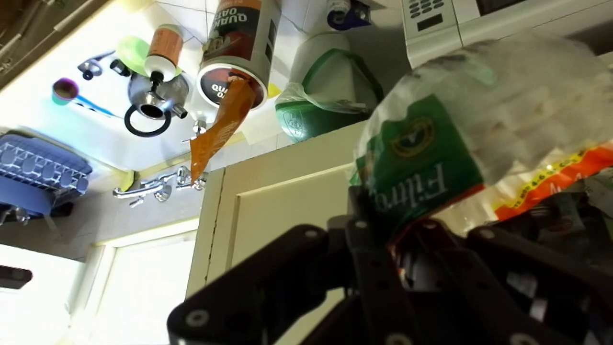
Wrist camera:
(1) Given 8.3 ft, is point (152, 272) nearer the camera than that?
Solution: yes
(2) What's the distance between point (82, 273) and point (569, 228) (feet)?
Solution: 5.5 ft
(3) How much more distant than point (569, 228) is point (98, 281) (feet)?
Solution: 3.1 ft
(4) By how much does the camera's distance to point (12, 201) exceed its distance to point (386, 260) (feet)?
Solution: 4.1 ft
